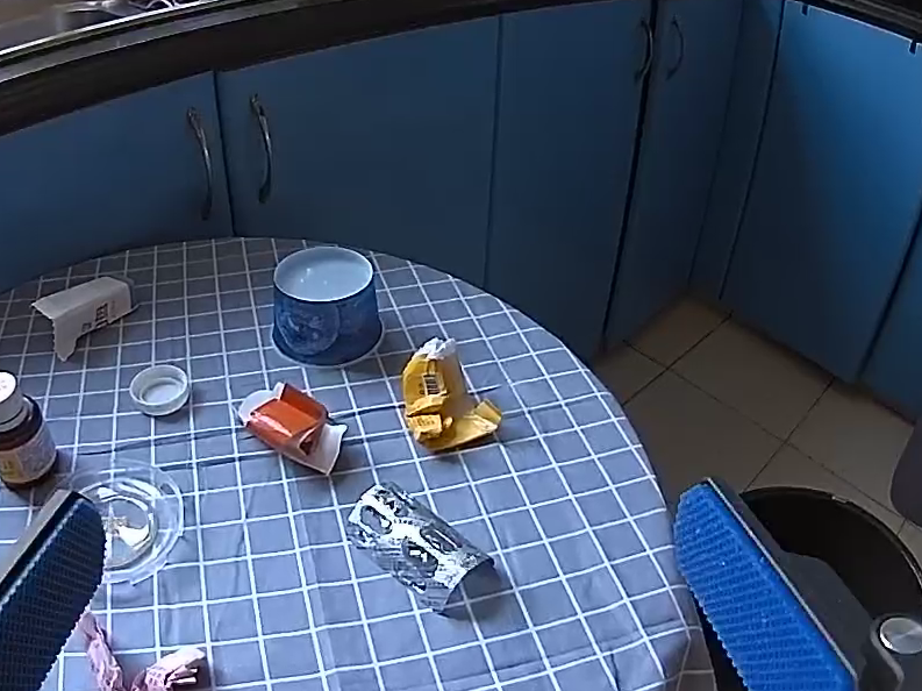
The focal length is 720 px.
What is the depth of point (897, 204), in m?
1.065
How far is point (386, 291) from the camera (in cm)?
56.7
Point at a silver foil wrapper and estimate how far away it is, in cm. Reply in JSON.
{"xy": [412, 543], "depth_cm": 34.7}
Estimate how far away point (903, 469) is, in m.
1.028
